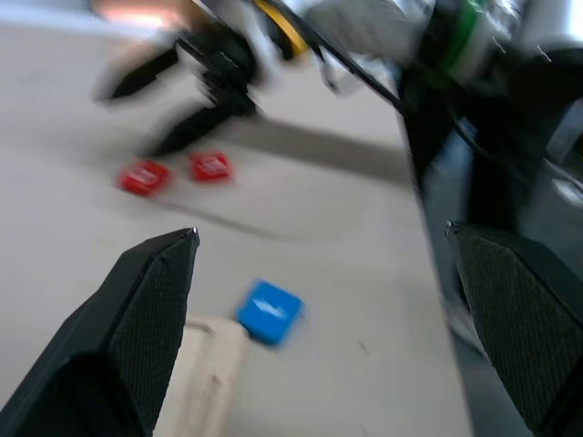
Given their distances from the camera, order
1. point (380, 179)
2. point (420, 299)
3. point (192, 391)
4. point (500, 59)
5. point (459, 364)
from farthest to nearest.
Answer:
point (380, 179)
point (500, 59)
point (420, 299)
point (459, 364)
point (192, 391)

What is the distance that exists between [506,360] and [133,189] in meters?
0.264

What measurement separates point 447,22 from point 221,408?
30.8 centimetres

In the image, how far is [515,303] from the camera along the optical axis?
0.236 ft

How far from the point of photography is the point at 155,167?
288 millimetres

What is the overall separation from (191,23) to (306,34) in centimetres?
8.8

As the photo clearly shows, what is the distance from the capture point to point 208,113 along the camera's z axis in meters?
0.272

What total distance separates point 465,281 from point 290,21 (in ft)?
0.825

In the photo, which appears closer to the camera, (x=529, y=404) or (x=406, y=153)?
(x=529, y=404)

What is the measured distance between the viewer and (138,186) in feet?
0.888

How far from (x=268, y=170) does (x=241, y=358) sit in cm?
17.4

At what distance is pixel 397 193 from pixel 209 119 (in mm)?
173

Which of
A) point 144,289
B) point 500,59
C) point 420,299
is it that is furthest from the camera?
point 500,59

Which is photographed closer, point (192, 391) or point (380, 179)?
point (192, 391)

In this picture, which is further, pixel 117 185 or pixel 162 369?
pixel 117 185

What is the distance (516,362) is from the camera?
0.072 meters

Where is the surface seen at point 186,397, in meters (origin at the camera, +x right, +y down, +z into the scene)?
(-0.051, 0.086, 0.171)

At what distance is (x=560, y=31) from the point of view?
0.831 feet

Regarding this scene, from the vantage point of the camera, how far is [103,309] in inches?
2.43

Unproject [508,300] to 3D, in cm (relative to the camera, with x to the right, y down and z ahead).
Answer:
(4.5, 1.7, 7.4)

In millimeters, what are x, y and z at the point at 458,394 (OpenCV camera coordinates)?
(88, 93, 188)

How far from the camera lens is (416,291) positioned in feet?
0.783

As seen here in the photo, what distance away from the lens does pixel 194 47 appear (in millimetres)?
264
